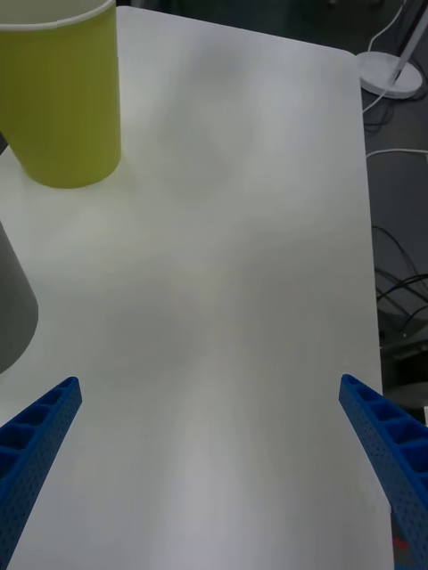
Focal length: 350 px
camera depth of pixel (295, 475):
367 mm
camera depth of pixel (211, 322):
445 mm
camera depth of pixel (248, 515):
344 mm
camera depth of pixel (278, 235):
529 mm
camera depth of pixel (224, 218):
534 mm
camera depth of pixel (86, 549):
317 mm
